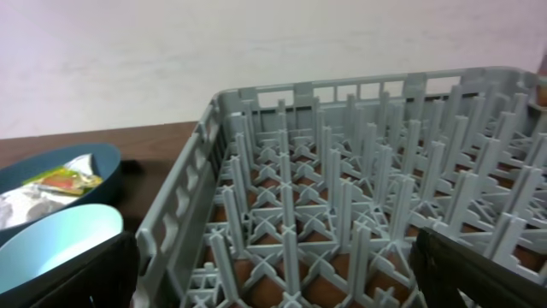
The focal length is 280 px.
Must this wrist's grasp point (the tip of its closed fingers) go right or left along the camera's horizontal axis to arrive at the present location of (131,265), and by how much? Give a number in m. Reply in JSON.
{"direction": "left", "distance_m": 0.046}

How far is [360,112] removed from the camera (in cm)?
46.9

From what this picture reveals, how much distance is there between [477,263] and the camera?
0.225ft

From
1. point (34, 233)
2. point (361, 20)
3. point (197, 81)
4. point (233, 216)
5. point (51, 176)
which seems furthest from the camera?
point (197, 81)

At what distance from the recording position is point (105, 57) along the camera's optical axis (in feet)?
1.829

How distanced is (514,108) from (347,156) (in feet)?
0.860

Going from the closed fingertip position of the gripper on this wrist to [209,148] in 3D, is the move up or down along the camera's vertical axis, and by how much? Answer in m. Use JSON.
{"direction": "up", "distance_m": 0.041}

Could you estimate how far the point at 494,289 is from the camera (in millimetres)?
62

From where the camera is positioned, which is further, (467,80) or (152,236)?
(467,80)

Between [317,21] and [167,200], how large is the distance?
0.445m

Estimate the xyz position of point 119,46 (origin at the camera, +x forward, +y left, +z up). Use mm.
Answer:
(547, 301, 211)

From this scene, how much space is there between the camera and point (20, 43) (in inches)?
21.39

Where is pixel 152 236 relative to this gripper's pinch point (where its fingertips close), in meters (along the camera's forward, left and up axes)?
(0.116, 0.090, -0.029)

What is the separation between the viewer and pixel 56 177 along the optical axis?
16.21 inches

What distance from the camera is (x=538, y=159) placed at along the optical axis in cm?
34.2

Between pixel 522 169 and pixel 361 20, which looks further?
pixel 361 20

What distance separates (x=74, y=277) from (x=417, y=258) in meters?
0.101

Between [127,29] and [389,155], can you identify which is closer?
[389,155]

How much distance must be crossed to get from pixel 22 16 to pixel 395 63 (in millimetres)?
731

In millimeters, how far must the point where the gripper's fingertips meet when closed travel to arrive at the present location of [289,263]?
139

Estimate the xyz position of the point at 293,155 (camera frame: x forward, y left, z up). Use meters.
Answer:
(0.439, -0.036, -0.004)

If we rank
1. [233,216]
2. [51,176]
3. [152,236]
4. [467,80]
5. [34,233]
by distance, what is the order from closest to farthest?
[152,236]
[233,216]
[34,233]
[51,176]
[467,80]

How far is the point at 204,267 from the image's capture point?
0.269 m

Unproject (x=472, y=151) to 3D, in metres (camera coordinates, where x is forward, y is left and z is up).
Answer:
(0.402, -0.295, 0.003)

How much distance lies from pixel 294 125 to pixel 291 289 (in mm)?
309

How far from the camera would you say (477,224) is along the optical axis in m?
0.287

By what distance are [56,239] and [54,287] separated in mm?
317
